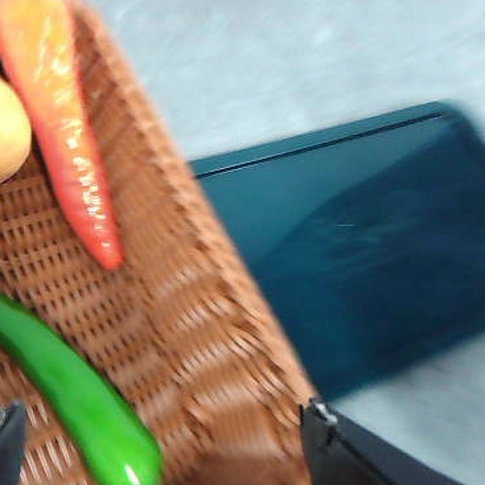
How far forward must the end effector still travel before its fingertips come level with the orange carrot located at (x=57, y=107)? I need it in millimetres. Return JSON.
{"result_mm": 202}
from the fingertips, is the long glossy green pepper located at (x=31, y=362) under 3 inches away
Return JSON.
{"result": false}
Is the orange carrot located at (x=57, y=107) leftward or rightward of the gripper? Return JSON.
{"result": "left"}
